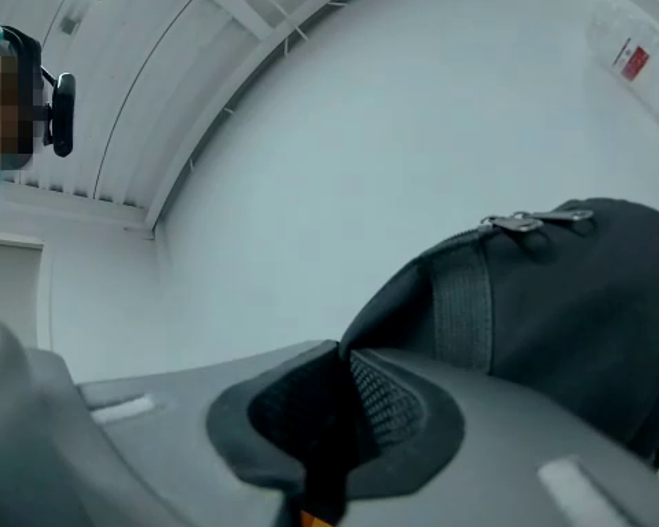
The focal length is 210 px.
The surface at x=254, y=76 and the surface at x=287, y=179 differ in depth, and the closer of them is the surface at x=287, y=179.
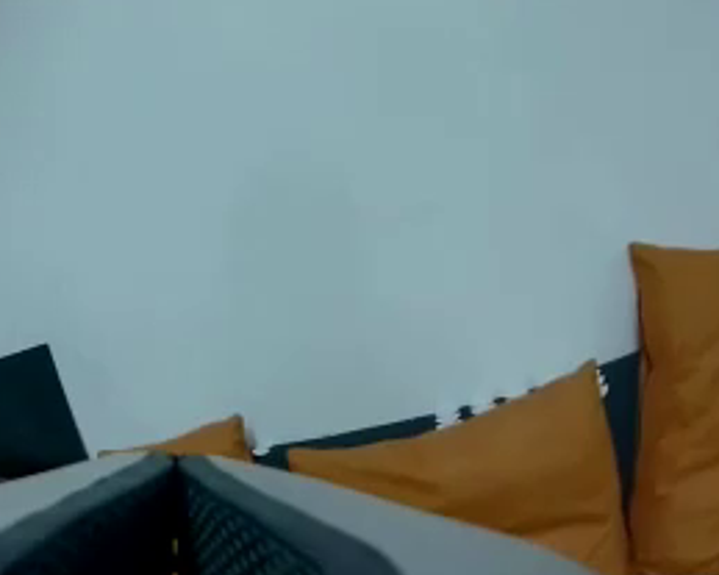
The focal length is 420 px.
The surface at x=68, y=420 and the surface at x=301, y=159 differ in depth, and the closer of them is the surface at x=301, y=159.
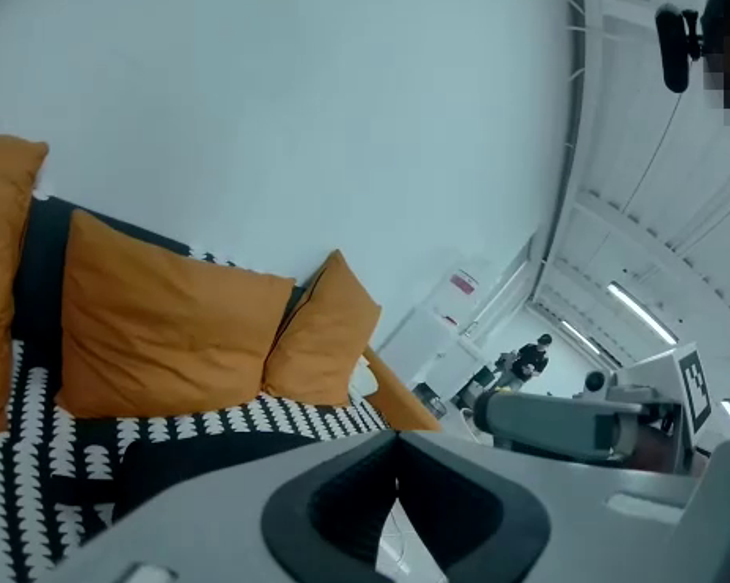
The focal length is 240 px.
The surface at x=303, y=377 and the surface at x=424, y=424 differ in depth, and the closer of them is the surface at x=303, y=377.
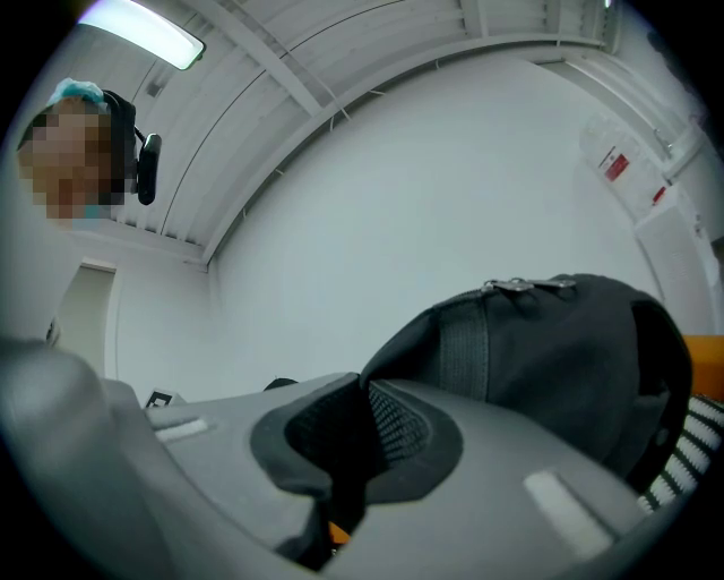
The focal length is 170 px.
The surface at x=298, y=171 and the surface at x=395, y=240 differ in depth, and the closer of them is the surface at x=395, y=240.
